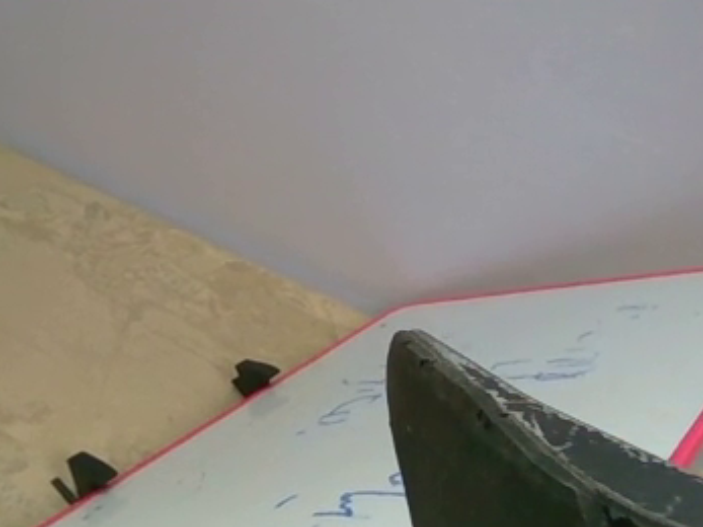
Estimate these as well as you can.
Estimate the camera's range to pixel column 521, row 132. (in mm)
629 millimetres or so.
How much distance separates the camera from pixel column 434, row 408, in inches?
About 5 inches from the camera.
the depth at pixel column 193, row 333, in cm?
That's 65 centimetres.
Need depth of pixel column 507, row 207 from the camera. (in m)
Approximately 0.67 metres.
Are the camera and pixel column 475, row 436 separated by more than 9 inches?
no
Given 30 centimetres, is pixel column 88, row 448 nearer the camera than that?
no
